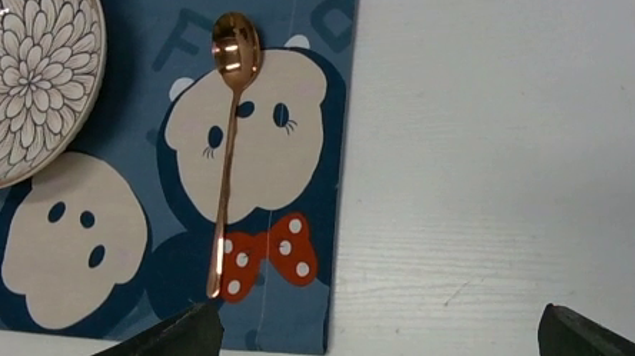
### Still short of the spoon located at (226, 153) after the jaws advance 13cm straight ahead? Return JSON.
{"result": true}

### How big is the sideways gap from the hand to the spoon located at (226, 153), and which way, in cm? Return JSON. Count left as positive.
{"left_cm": 11.1}

